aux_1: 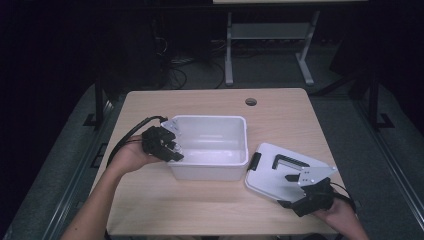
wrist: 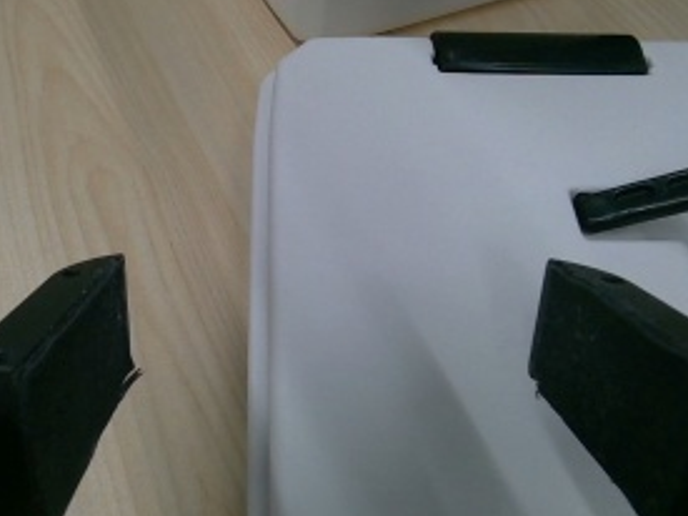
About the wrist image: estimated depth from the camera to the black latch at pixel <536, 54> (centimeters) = 17.3
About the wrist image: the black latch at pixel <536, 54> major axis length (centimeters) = 6.8
